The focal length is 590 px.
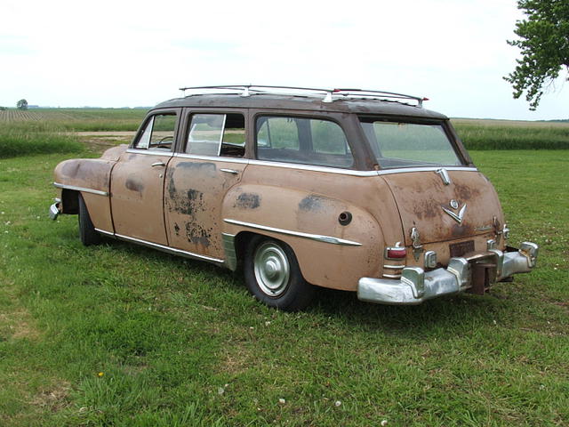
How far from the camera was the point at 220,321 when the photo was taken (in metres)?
4.66

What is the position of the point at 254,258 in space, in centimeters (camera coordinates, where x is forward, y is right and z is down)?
(504, -25, 38)

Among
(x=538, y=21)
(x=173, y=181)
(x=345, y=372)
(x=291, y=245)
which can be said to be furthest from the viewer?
(x=538, y=21)

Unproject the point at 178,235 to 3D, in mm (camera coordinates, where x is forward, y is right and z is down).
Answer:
(5613, -1012, 207)

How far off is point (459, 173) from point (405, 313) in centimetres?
125

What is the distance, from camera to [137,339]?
13.8 ft

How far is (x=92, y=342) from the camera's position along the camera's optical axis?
4.14m

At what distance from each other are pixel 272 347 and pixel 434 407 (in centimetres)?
124

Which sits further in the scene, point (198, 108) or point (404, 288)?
point (198, 108)

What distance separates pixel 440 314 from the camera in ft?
16.0

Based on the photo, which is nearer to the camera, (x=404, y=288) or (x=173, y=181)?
(x=404, y=288)

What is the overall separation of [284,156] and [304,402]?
7.36 ft

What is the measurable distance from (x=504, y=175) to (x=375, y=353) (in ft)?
41.8

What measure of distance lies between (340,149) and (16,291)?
312cm

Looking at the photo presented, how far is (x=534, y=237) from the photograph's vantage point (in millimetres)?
7953

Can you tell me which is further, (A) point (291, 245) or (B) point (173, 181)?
(B) point (173, 181)

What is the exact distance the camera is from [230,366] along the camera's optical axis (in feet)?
12.7

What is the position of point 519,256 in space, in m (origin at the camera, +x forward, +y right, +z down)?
(5.02, 2.00, 0.37)

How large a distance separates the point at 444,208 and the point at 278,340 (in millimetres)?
1604

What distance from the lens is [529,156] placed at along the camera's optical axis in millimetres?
23734

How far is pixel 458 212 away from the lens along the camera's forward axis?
4.60 m

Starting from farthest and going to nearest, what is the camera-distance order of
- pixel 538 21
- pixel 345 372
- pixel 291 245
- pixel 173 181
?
pixel 538 21, pixel 173 181, pixel 291 245, pixel 345 372

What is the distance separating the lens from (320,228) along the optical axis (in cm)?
437
